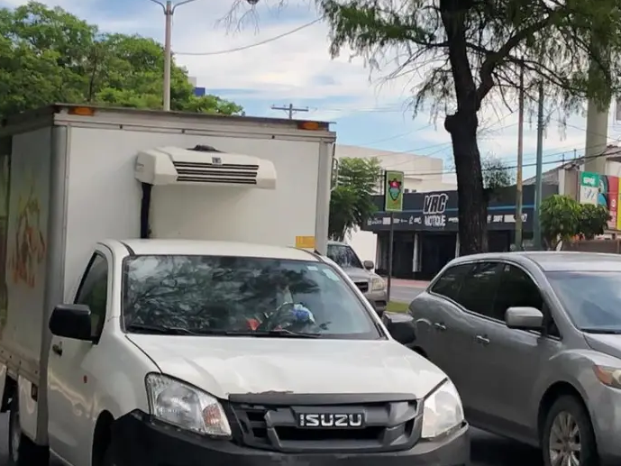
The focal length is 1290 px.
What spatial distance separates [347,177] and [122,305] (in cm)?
5814

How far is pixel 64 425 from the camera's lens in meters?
7.70

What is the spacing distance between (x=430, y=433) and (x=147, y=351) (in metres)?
1.48

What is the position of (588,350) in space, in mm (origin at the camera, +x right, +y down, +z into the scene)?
(1964, 830, 9187)

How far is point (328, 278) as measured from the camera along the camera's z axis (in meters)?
7.82

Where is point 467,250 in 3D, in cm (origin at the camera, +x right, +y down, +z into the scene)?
(241, 27, 1994)

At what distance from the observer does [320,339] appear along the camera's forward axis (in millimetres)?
7126

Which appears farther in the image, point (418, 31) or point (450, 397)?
point (418, 31)

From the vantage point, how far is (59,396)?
7875mm

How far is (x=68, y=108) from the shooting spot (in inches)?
330

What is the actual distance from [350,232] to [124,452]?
62.0 metres

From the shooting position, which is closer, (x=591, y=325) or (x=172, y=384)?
(x=172, y=384)

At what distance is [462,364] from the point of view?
35.8 ft

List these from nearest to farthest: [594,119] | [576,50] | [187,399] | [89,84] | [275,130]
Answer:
1. [187,399]
2. [275,130]
3. [576,50]
4. [89,84]
5. [594,119]

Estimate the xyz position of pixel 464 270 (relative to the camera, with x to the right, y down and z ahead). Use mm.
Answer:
(1373, 339, 11563)

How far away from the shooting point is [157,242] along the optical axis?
799cm

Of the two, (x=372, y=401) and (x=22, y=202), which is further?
(x=22, y=202)

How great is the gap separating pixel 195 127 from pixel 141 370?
2.89 m

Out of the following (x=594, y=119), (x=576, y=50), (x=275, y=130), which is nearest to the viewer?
(x=275, y=130)

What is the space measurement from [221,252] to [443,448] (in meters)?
2.17

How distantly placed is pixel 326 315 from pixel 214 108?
43.5 metres

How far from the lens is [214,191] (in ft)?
29.4

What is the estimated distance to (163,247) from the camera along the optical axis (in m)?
7.80
